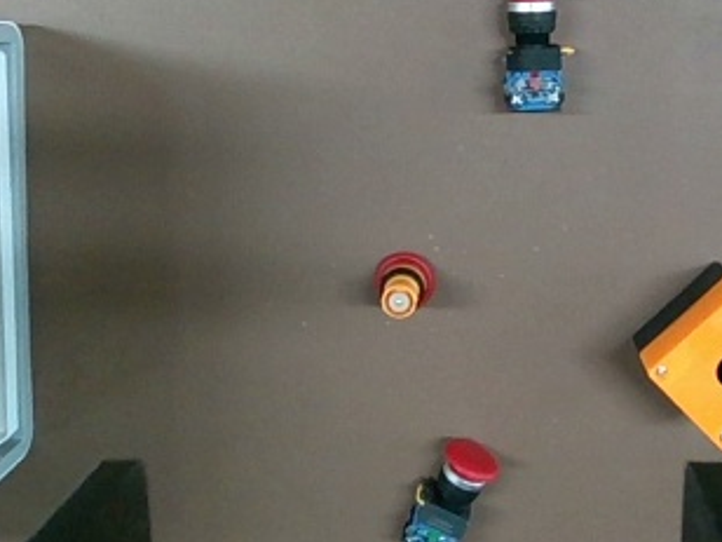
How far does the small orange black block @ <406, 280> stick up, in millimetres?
About 46 mm
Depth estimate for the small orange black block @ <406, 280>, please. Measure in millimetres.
About 556 mm
